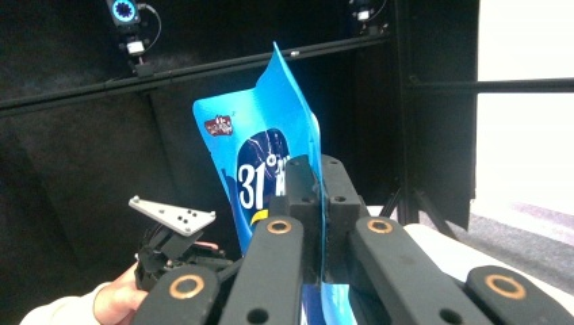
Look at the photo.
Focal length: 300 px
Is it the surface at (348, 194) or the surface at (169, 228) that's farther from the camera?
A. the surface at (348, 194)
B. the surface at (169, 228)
B
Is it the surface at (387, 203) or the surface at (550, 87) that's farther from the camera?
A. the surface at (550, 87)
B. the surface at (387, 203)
B
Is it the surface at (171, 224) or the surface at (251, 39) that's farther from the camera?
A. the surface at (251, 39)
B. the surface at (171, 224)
A
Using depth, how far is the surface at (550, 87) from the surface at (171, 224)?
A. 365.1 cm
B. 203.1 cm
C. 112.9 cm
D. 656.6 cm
C
